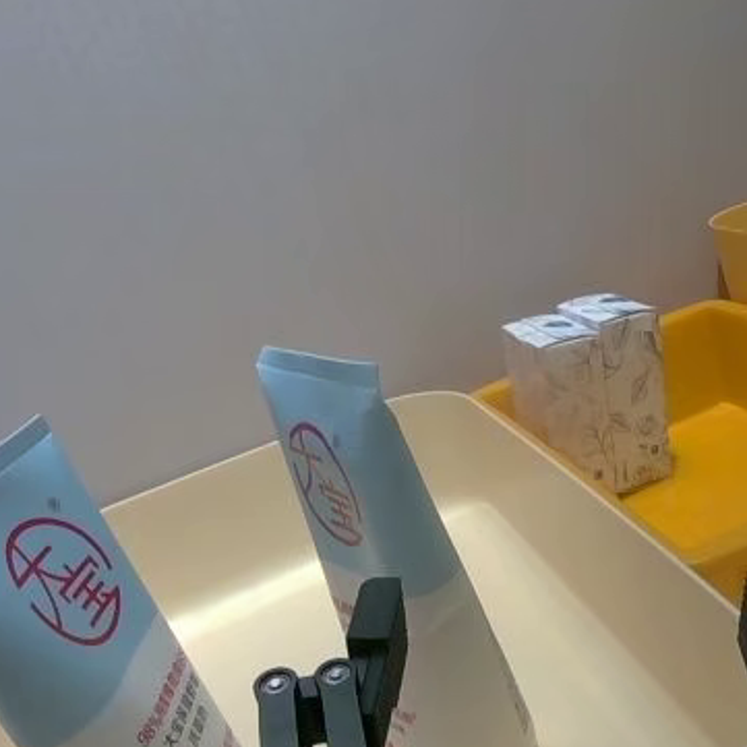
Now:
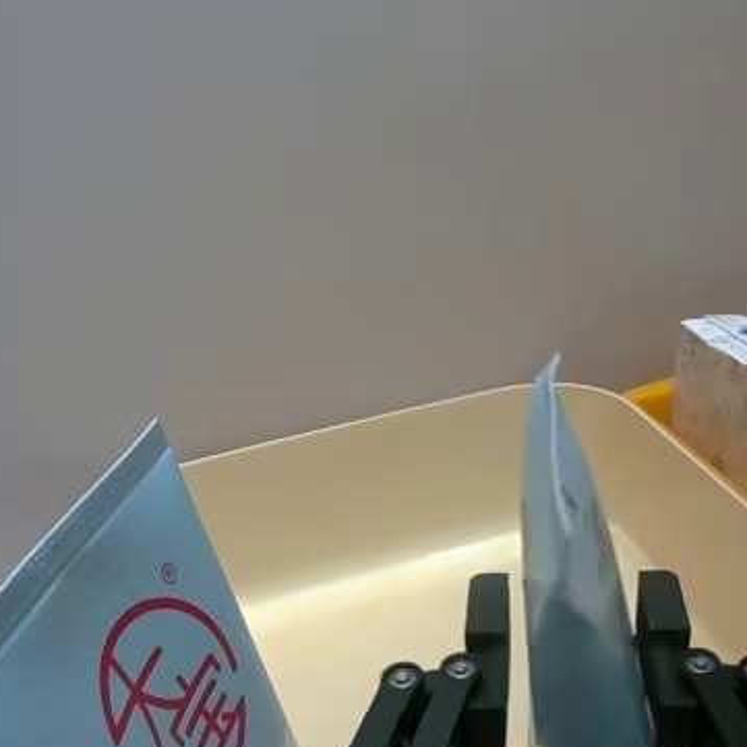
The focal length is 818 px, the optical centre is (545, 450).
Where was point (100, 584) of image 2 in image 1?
[3, 503]
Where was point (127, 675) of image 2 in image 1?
[25, 556]
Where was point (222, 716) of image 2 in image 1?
[101, 594]
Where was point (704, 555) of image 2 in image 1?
[529, 501]
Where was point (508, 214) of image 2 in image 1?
[349, 264]
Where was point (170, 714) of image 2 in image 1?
[59, 584]
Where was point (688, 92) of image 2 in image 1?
[477, 147]
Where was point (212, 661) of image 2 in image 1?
[91, 560]
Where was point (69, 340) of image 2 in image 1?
[8, 416]
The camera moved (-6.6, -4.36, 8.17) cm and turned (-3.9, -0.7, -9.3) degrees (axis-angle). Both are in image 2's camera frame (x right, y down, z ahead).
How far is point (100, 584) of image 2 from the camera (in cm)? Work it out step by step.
In image 1: (3, 503)
Lens distortion: too large to triangulate
Estimated depth ≈ 12.6 cm
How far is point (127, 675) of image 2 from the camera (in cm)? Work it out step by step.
In image 1: (25, 556)
Lens distortion: too large to triangulate
Estimated depth ≈ 12.6 cm
